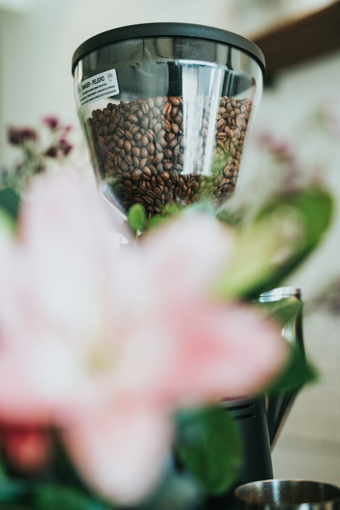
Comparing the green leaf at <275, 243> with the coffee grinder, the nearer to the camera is the green leaf.
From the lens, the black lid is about 0.578 m away.
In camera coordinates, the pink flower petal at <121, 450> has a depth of 0.300 m.
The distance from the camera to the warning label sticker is 0.617 m.
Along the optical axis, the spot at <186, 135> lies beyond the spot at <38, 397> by 0.297 m.
